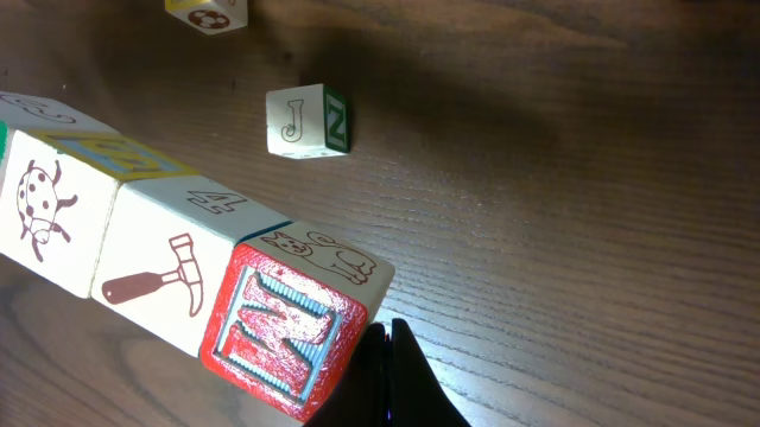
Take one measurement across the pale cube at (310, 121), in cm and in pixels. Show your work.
Physical size ≈ 3.9 cm
Edge pixels: (268, 123), (347, 120)
Size in pixels = √((347 − 268)² + (123 − 120)²) = 79 px
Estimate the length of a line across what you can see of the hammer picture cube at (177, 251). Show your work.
Physical size ≈ 4.4 cm
Edge pixels: (135, 323), (218, 183)
Size in pixels = √((218 − 135)² + (323 − 183)²) = 163 px
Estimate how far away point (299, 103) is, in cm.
17.4
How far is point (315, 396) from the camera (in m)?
0.084
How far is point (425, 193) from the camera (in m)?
0.190
